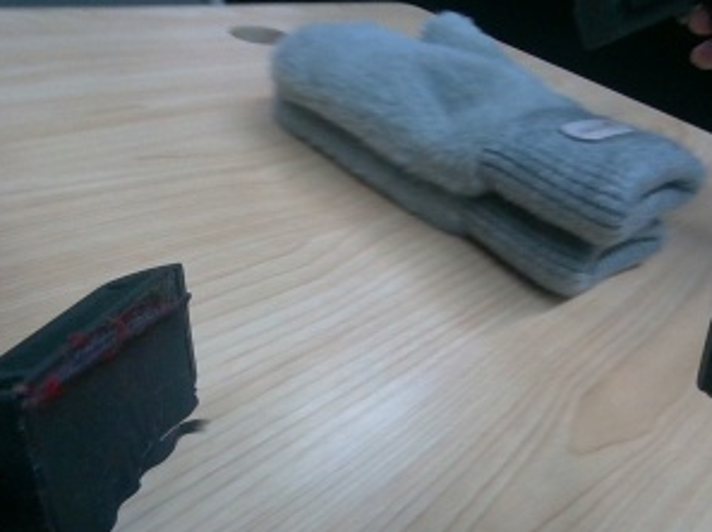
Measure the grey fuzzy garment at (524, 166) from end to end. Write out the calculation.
Physical span ≈ 21.1 cm
Endpoints: (298, 31), (658, 247)
Apparent span = sqrt((658 - 298)^2 + (247 - 31)^2) = 420 px
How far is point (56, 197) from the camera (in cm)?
21.4
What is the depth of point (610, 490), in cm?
15.0
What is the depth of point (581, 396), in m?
0.177
